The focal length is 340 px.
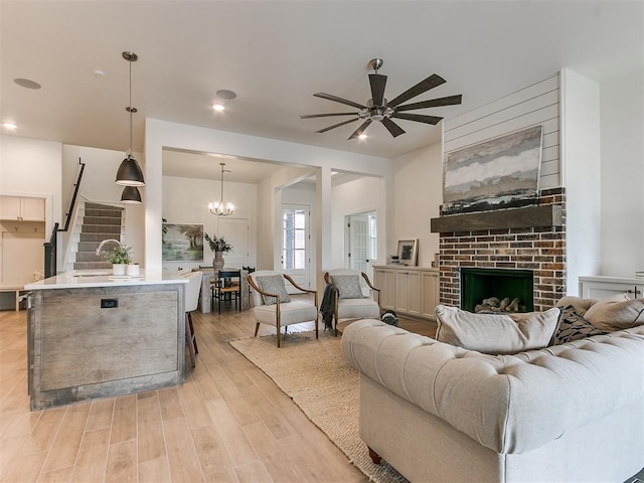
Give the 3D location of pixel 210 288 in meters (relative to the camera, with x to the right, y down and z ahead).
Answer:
(-2.17, 0.91, 6.58)

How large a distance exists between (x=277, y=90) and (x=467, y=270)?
3.30 meters

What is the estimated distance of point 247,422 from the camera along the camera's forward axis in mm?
2387

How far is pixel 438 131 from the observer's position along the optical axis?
5.12 meters

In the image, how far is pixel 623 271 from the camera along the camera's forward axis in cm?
356

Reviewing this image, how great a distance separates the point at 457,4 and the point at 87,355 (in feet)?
12.9

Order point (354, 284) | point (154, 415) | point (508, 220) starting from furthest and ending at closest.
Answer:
point (354, 284) > point (508, 220) > point (154, 415)

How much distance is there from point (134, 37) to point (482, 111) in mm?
3883

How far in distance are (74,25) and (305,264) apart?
709 cm

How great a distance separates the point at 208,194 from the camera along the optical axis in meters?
8.63

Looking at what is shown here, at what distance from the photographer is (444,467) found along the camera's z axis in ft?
4.43

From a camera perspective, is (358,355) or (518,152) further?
(518,152)

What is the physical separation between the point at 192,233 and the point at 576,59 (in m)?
7.74

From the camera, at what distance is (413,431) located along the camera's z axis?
1.51 meters

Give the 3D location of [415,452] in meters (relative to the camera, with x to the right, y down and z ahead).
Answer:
(0.42, 0.94, 1.51)

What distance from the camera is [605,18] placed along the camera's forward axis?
269 centimetres

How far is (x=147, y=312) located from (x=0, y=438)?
1140 mm

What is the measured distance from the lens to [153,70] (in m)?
3.37

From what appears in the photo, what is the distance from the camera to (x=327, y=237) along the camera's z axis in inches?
230

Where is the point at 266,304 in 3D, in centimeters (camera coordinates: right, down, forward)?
(-74, 84, 449)

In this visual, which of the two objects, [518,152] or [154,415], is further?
[518,152]

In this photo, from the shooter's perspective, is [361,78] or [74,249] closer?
[361,78]

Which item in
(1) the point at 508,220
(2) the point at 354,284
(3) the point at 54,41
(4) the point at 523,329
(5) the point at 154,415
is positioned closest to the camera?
(4) the point at 523,329
